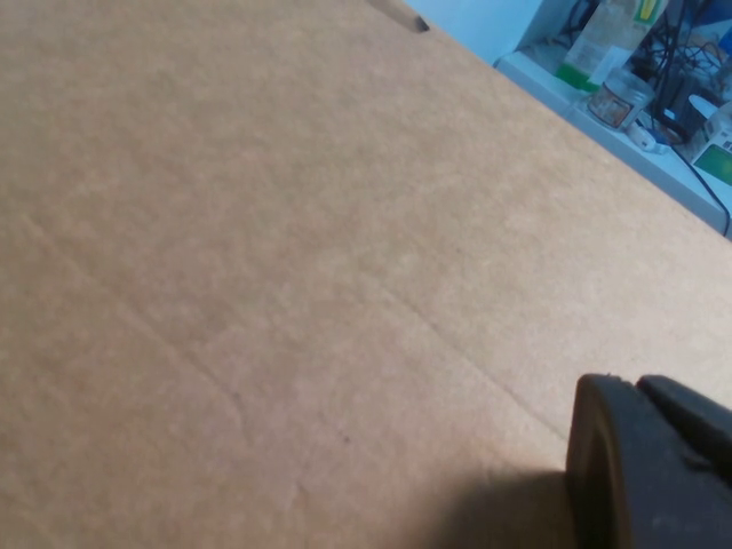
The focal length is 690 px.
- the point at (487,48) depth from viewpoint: 140.3 centimetres
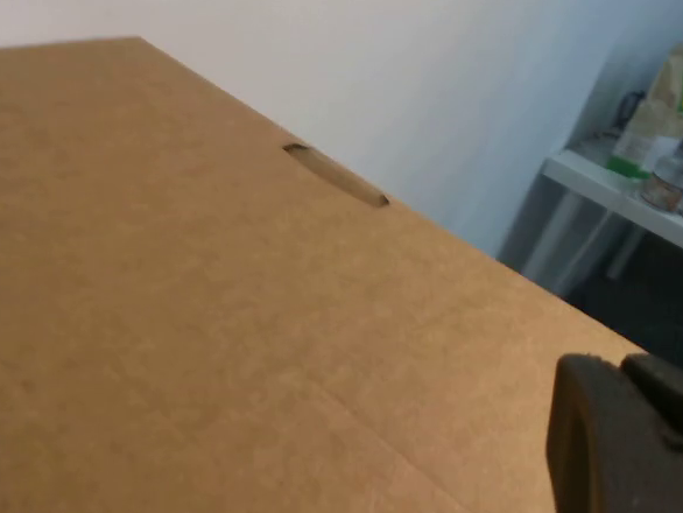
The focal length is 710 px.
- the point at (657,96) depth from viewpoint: 155.3 centimetres
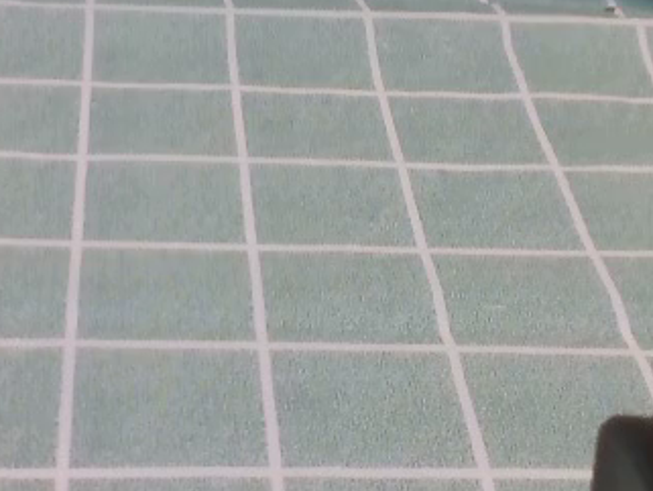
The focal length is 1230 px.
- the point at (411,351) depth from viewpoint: 25.2 centimetres
